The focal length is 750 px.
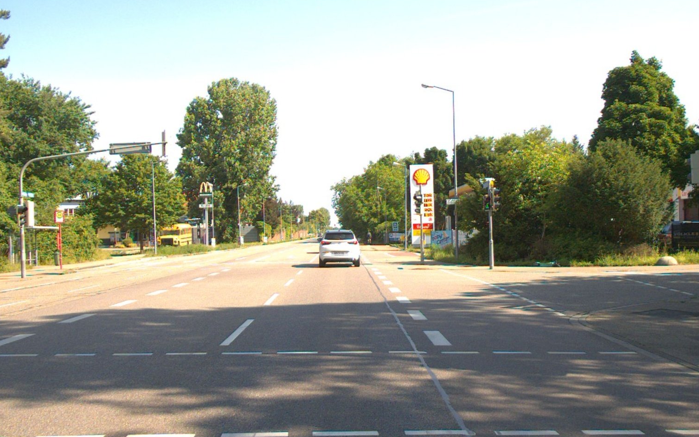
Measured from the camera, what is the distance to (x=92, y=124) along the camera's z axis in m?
61.9

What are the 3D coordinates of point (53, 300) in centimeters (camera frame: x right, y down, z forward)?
(-773, 205, 1968)

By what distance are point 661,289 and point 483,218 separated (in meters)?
17.9

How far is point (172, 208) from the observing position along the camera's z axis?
71132 mm

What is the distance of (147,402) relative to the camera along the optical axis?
698 cm

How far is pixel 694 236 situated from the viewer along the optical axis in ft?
114

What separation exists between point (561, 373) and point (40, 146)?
57.7 meters

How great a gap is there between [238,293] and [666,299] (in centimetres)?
1038

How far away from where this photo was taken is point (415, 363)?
29.1ft

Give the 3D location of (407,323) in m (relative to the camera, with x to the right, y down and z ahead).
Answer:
(0.98, 1.71, 12.79)

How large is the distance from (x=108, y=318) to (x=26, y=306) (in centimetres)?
509

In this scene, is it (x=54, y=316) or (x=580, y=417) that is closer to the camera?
(x=580, y=417)

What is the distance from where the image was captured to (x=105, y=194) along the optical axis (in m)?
69.7

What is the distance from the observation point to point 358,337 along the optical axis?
432 inches

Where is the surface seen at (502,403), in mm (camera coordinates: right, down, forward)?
(1406, 1620, 6821)

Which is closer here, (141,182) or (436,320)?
(436,320)

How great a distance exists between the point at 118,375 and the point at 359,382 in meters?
2.71

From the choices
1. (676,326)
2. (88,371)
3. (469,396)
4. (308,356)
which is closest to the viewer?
(469,396)

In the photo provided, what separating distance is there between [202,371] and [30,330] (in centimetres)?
531

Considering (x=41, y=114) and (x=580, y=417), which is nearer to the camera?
(x=580, y=417)

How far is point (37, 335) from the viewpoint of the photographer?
11.8 m

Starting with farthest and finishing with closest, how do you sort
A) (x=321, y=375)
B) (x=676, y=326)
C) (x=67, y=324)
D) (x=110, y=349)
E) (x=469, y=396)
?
(x=67, y=324), (x=676, y=326), (x=110, y=349), (x=321, y=375), (x=469, y=396)

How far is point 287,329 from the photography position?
12218 millimetres
